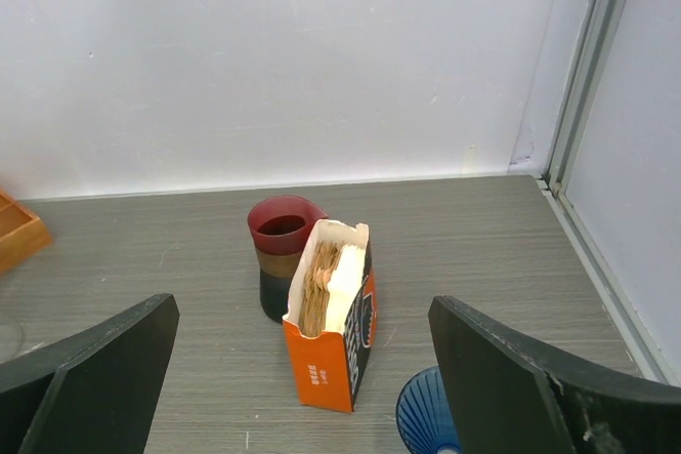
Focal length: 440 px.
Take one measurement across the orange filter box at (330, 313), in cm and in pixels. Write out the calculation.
True size ~ 17.8 cm
Edge pixels: (316, 406), (344, 225)
Apparent size = sqrt((344 - 316)**2 + (406 - 225)**2) = 183 px
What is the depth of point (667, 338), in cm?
47.6
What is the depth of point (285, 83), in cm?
66.7
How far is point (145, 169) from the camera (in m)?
0.79
